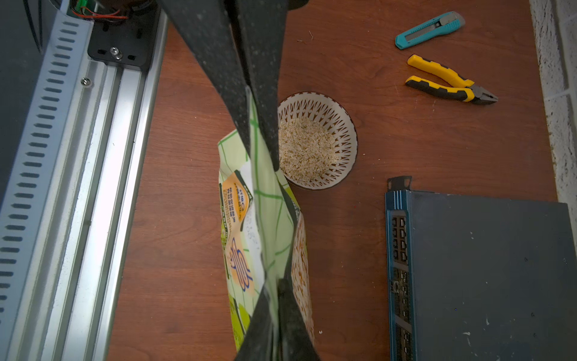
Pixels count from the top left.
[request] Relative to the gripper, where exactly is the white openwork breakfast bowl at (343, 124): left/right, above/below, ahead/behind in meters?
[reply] 0.083 right, 0.027 up and 0.203 forward
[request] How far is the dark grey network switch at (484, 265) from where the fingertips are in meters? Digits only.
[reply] 0.343
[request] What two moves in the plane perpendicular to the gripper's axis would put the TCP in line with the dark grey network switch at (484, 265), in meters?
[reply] 0.282 right and 0.138 down
